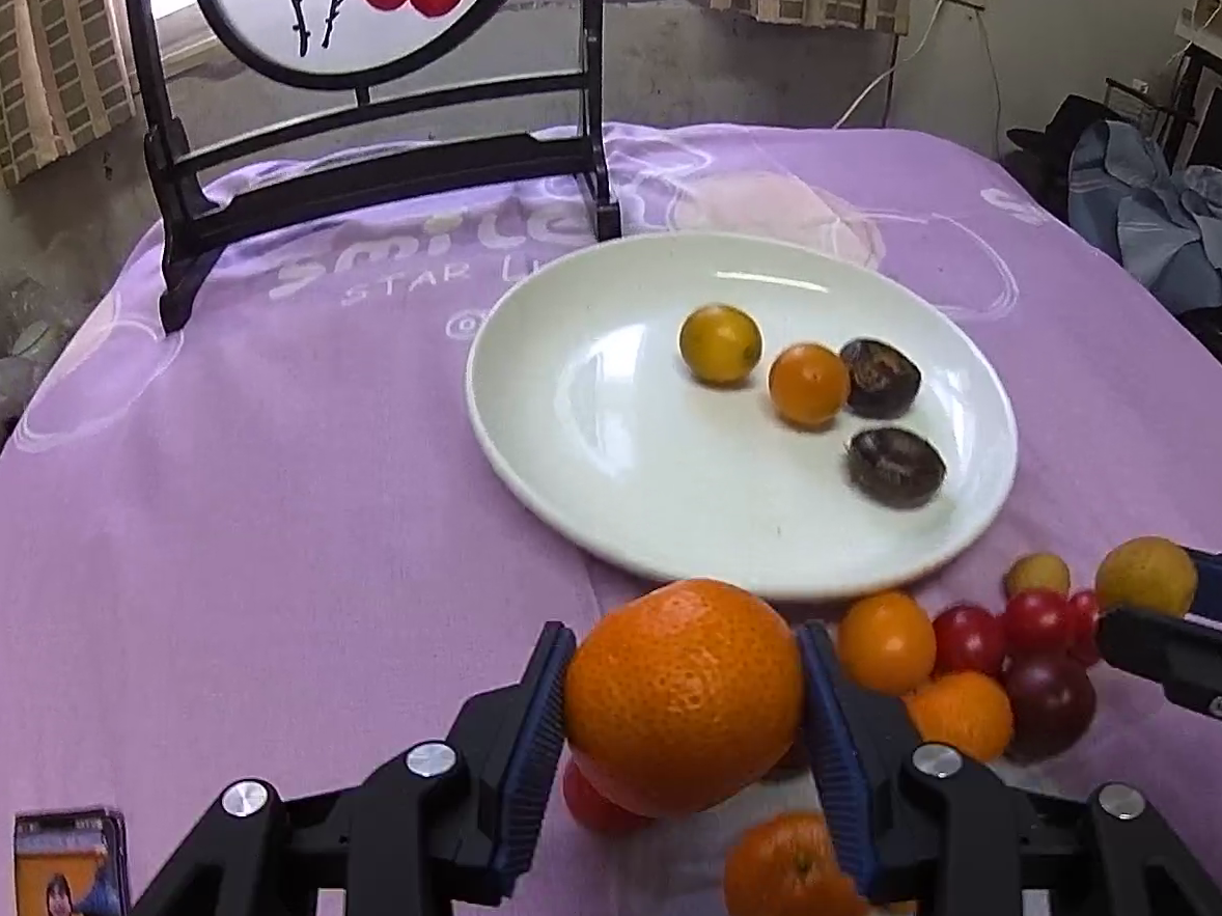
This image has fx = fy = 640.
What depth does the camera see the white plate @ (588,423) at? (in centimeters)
About 28.6 centimeters.

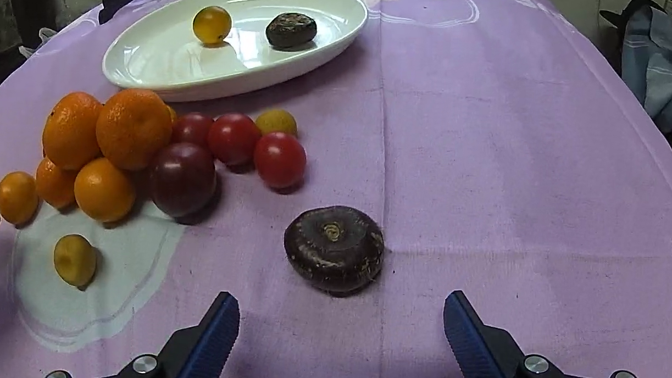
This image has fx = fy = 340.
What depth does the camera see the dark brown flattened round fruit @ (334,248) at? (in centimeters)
About 13.5 centimeters.

